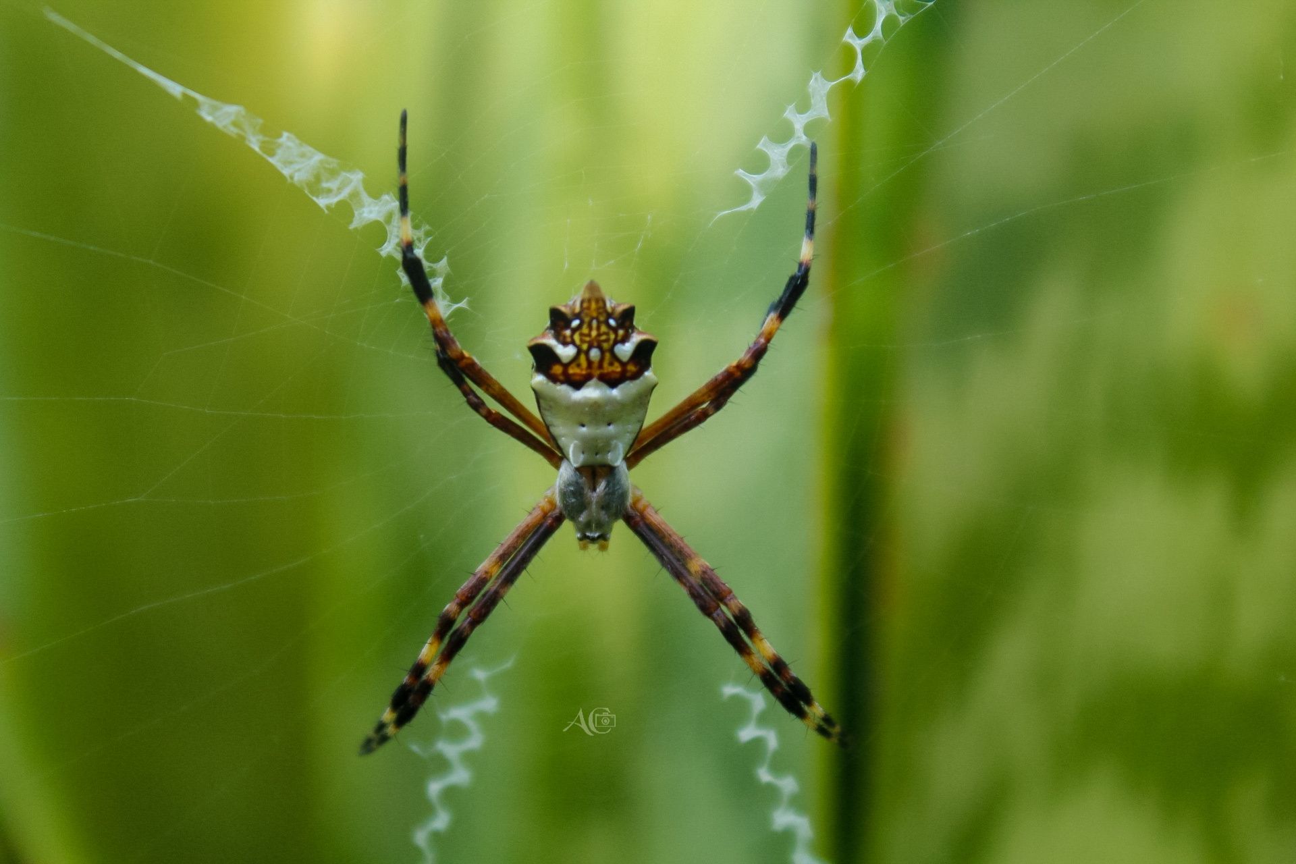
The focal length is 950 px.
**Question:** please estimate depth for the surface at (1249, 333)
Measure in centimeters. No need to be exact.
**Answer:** approx. 6 cm

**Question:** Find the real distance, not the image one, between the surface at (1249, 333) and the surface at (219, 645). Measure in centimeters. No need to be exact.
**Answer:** approx. 6 cm

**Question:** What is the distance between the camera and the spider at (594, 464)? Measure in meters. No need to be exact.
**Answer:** approx. 0.06 m

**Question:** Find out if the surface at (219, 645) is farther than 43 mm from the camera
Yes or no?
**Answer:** yes

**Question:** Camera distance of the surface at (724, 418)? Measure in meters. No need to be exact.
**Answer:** approx. 0.06 m

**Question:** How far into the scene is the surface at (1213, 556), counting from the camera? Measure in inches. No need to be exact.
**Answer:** approx. 2 in

